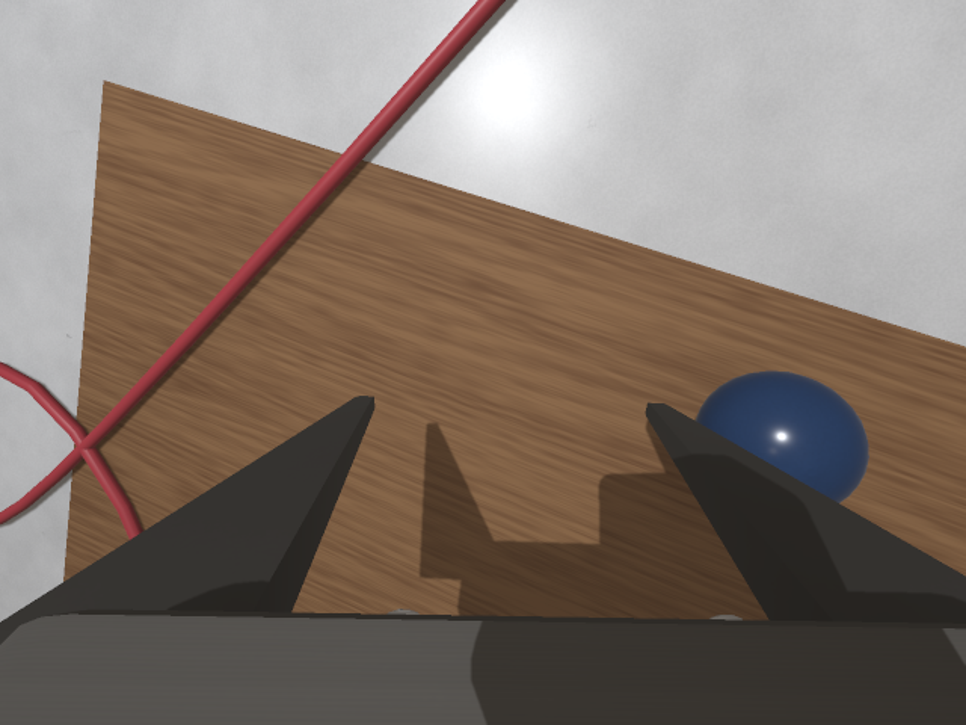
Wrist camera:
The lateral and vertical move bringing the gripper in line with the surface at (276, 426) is 9.4 cm to the left and 3.7 cm down.
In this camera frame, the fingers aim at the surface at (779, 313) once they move up.
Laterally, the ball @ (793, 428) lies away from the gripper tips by 6.6 cm to the right.
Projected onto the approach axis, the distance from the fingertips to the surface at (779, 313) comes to 2.0 cm.
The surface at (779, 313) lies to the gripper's right.
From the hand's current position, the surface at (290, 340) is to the left.
